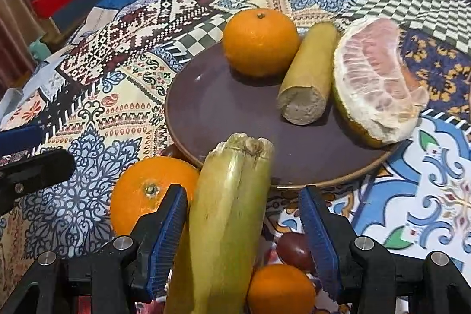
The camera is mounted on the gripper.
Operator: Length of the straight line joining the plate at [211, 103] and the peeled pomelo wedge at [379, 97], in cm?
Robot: ~12.8 centimeters
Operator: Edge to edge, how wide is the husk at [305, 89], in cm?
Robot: It measures about 3.1 centimeters.
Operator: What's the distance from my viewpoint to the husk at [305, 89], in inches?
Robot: 6.6 inches or so.
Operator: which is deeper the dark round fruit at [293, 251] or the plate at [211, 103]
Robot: The plate sits farther back.
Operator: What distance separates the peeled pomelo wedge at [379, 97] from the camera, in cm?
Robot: I'd estimate 14.8 centimeters.
